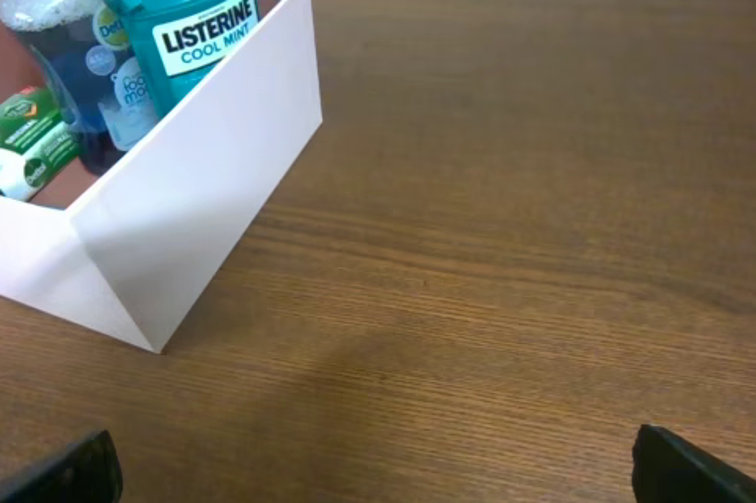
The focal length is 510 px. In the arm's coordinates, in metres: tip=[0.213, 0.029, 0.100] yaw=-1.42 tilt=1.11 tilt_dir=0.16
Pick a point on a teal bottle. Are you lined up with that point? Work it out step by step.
Teal bottle: pixel (187, 24)
Spot straight below the gripper: below the picture
Offset right in the picture ~ -0.084 m
Offset up in the picture ~ 0.202 m
Picture right, in the arm's axes = (cos(yaw), sin(yaw)) = (cos(-1.42), sin(-1.42)) = (0.150, -0.989)
Picture up, in the arm's axes = (-sin(yaw), cos(yaw)) = (0.989, 0.150)
Move = offset right * picture right + offset up * picture up = -0.084 * (0.150, -0.989) + 0.202 * (0.989, 0.150) = (0.187, 0.113) m
New position = tip + move = (0.213, 0.029) + (0.187, 0.113) = (0.400, 0.142) m
Length of the move = sqrt(0.187**2 + 0.113**2) = 0.218 m
Lined up (within 0.02 m)? 0.218 >= 0.02, so no
